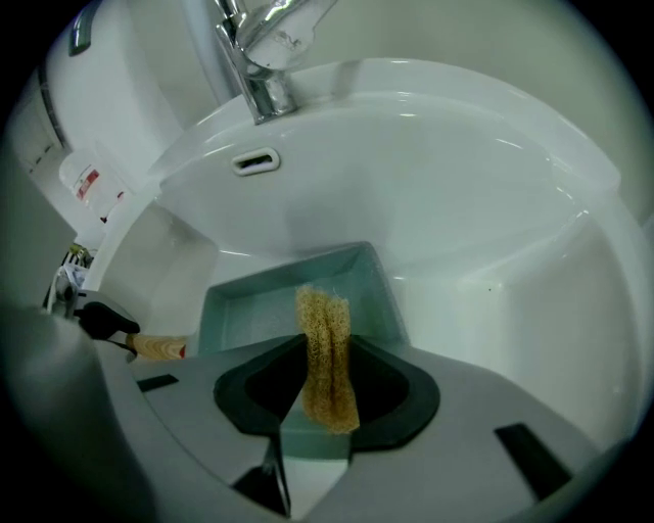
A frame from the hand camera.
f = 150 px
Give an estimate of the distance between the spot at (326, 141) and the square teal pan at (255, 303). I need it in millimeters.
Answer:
176 mm.
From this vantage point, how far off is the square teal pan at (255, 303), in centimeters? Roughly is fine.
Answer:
17 cm.
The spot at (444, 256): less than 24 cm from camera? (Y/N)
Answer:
Y.
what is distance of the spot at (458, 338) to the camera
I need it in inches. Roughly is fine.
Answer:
4 in.
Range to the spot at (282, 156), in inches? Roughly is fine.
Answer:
4 in.
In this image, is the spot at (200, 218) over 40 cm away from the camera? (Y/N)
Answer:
N.
